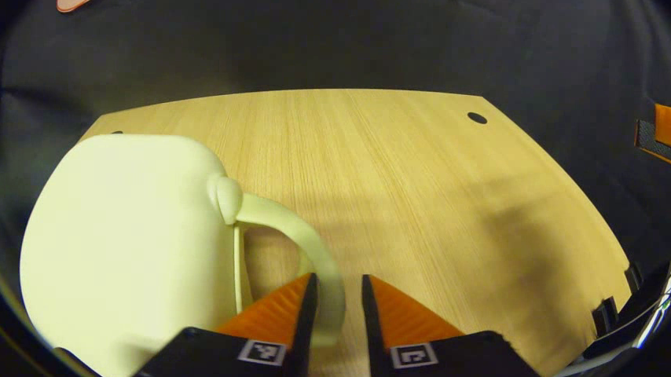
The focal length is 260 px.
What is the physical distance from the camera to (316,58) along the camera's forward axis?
0.47 metres

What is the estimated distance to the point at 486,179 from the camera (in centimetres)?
38.5

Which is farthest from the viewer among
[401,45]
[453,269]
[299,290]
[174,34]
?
[401,45]

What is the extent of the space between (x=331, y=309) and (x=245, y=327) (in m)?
0.08

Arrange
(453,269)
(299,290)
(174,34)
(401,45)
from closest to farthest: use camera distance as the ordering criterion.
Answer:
(299,290) < (453,269) < (174,34) < (401,45)

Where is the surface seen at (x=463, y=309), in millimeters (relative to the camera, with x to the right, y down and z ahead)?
(145, 164, 234)

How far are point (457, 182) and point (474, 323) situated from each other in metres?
0.25

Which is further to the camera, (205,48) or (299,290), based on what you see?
(205,48)

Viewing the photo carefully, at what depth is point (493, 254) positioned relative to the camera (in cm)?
28.4

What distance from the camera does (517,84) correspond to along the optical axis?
0.58 m

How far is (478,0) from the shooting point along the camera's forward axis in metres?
0.34

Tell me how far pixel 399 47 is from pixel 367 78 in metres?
0.12

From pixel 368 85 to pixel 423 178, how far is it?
0.33 m

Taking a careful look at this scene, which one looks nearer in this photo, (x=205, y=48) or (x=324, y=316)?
(x=324, y=316)

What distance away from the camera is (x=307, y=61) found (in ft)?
1.57

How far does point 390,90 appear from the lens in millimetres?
588

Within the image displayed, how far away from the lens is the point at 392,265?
278 millimetres

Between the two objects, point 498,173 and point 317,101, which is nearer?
point 498,173

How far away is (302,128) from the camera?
46.0 cm

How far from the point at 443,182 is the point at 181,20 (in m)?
0.60

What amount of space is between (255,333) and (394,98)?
1.964ft

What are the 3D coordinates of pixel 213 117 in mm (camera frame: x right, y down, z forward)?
(-267, -169, 479)

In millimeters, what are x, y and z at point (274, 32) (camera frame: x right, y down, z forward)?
(-124, -345, 396)
